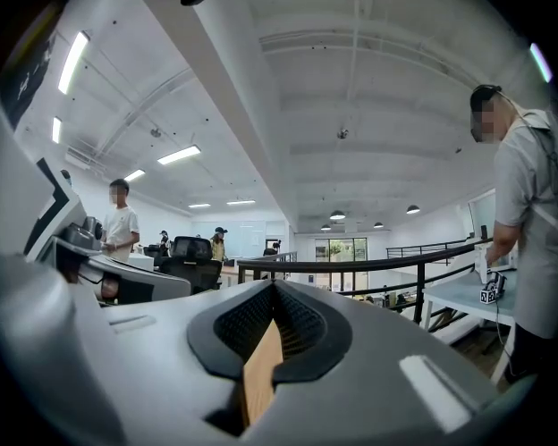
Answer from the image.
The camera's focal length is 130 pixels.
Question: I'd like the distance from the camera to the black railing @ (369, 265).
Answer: 90.4 cm

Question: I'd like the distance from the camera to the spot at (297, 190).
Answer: 559.2 cm

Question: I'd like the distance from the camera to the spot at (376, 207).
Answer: 600.9 cm

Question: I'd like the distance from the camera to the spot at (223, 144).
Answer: 315.3 cm

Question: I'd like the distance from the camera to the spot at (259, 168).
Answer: 177.3 cm

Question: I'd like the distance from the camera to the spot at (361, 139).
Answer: 280.7 cm

